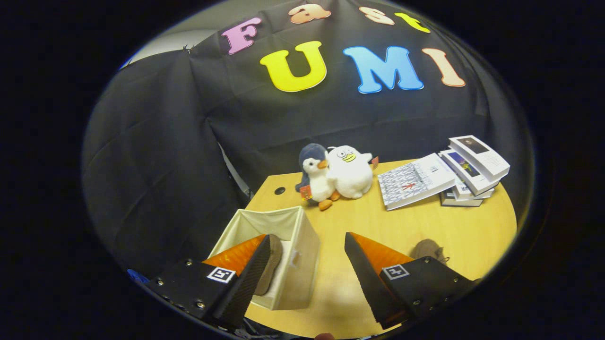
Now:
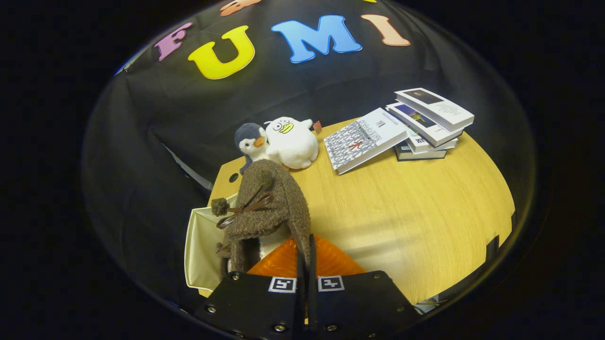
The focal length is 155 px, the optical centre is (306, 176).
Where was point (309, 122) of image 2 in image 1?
[369, 155]
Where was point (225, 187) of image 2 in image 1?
[268, 197]
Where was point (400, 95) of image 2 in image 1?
[453, 142]
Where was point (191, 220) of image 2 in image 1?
[234, 219]
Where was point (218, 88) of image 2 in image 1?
[285, 100]
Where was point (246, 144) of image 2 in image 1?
[310, 164]
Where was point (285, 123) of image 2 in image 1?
[348, 152]
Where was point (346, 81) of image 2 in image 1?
[407, 120]
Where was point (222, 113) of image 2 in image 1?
[285, 126]
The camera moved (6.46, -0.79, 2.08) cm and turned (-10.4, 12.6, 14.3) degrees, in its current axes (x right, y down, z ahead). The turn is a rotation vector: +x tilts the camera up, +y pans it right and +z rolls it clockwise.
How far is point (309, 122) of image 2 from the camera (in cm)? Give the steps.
Same point in image 1: (369, 155)
Lens distortion: too large to triangulate
Estimated depth ≈ 51.1 cm
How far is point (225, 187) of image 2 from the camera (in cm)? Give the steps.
Same point in image 1: (268, 197)
Lens distortion: too large to triangulate
Estimated depth ≈ 65.7 cm
